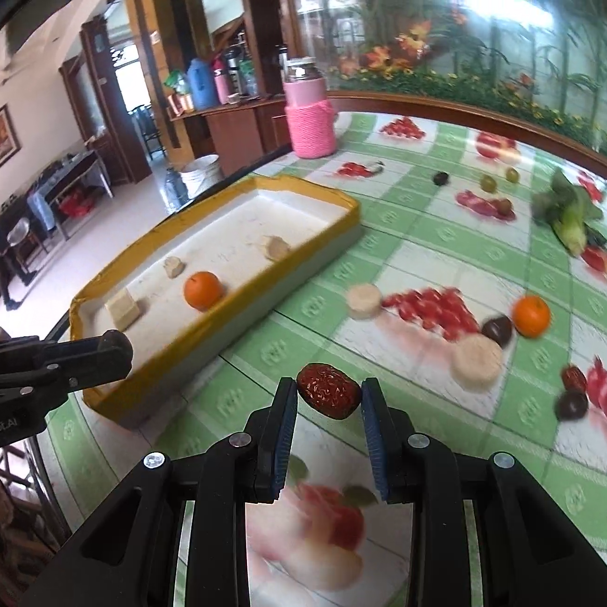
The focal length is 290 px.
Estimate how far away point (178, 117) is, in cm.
141.1
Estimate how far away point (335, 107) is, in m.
1.10
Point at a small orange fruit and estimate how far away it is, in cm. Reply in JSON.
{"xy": [531, 314], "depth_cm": 18.1}
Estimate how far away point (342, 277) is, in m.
0.26
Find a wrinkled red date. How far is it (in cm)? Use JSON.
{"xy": [328, 391], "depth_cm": 11.5}
